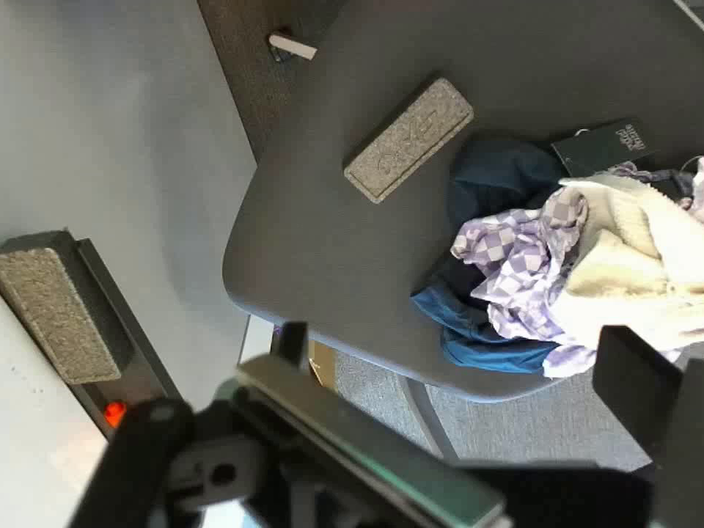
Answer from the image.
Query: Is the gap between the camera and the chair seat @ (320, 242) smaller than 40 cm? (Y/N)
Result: N
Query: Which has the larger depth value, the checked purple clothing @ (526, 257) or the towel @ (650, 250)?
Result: checked purple clothing
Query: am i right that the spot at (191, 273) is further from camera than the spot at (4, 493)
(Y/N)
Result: Y
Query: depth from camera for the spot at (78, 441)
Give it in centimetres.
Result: 46.4
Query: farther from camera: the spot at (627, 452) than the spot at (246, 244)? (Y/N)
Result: Y
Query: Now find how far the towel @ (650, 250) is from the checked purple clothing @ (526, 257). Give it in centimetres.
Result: 10.3
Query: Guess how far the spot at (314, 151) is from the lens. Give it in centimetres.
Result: 51.7
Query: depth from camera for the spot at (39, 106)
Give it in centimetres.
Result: 51.5
